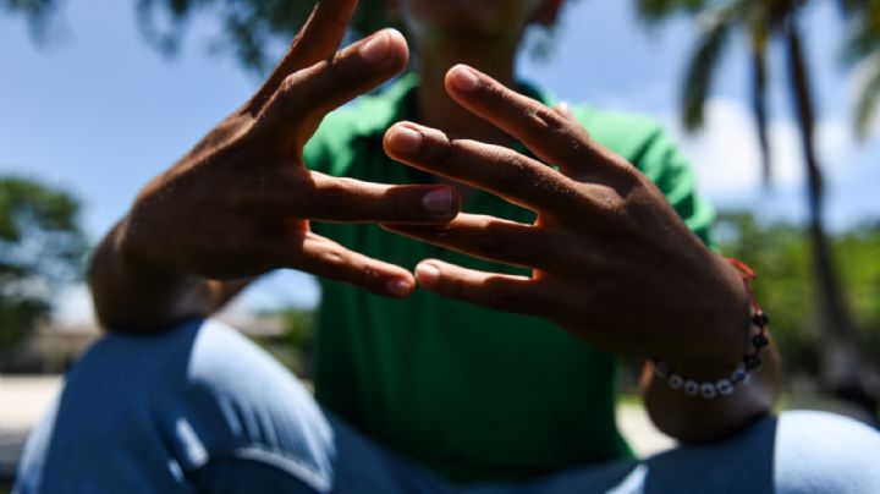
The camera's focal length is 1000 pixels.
**Question:** The green polo shirt @ (467, 347) — how wide is it in reality in inches?
**Answer:** 17.7 inches

**Question:** the depth at the green polo shirt @ (467, 347) in inches?
**Answer:** 43.1 inches

